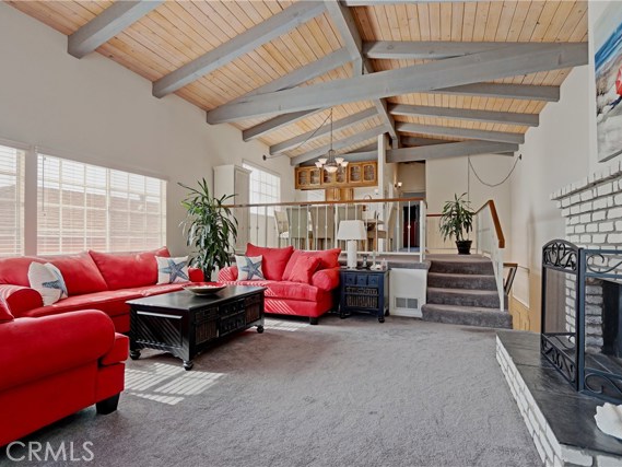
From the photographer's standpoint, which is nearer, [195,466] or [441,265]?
[195,466]

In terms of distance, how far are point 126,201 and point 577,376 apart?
5181 mm

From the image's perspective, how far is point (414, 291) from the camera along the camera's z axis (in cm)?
482

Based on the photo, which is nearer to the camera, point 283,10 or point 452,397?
point 452,397

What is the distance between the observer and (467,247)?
726 centimetres

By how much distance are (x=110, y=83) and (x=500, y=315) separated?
18.8 ft

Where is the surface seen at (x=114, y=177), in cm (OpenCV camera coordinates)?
(-269, -76, 470)

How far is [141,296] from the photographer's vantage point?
3632 mm

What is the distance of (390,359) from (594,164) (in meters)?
2.19

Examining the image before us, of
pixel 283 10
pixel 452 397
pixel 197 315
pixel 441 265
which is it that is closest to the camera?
pixel 452 397

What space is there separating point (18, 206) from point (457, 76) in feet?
17.3

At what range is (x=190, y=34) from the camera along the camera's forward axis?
14.3 ft

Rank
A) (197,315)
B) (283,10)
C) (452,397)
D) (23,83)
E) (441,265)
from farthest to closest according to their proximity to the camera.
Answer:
(441,265), (283,10), (23,83), (197,315), (452,397)

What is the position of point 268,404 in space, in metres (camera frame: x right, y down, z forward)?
(-0.27, 1.09, 2.21)

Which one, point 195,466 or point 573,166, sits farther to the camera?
point 573,166

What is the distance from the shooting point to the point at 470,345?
350 centimetres

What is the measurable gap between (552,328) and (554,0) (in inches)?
128

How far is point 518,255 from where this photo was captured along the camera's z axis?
7.48 m

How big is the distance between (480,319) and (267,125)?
5.44m

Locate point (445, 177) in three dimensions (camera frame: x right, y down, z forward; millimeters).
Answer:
(3559, -1476, 9217)

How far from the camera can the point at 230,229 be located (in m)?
5.93

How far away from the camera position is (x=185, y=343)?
2.83 meters

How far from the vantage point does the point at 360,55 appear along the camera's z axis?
4.87 meters
